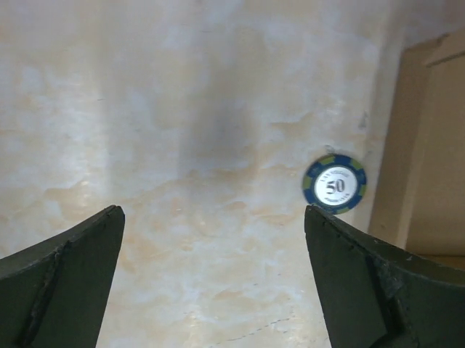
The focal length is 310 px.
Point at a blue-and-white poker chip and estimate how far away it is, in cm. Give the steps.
Location: (335, 177)
Endpoints: (307, 169), (362, 196)
Span in the image = √((362 - 307)² + (196 - 169)²) = 61 px
Real span ≈ 4.1 cm
Depth = focal length × real span / span in the image = 310 × 4.1 / 61 = 20.8 cm
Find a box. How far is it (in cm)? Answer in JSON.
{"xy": [444, 209], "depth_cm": 20.4}
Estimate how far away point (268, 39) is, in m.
0.176
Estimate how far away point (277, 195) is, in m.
0.203
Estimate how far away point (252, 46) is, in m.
0.177
